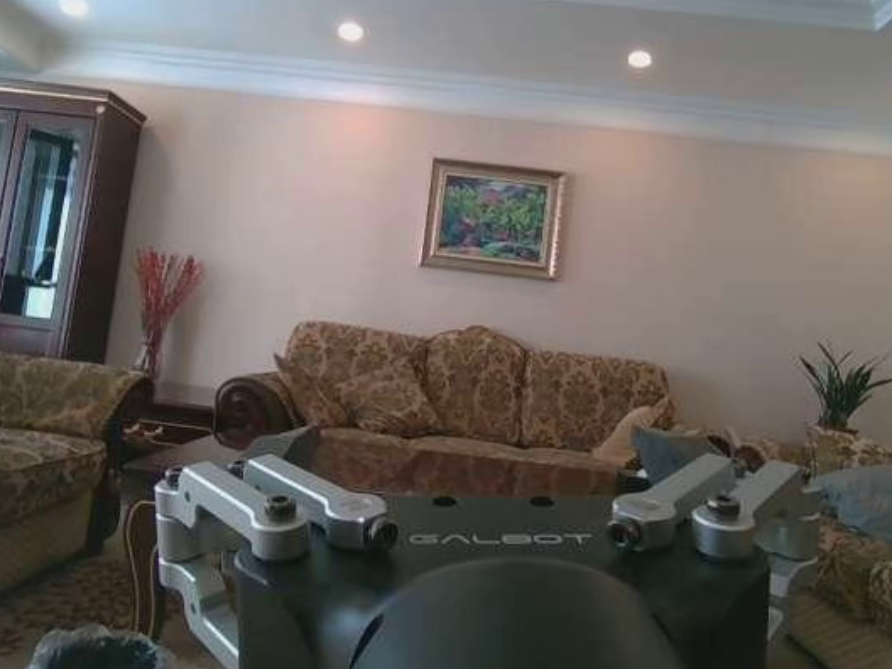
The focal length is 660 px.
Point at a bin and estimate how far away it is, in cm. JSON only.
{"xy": [93, 656], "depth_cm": 123.6}
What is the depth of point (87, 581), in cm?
212.0
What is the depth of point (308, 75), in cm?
395.0
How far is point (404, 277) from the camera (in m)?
3.83
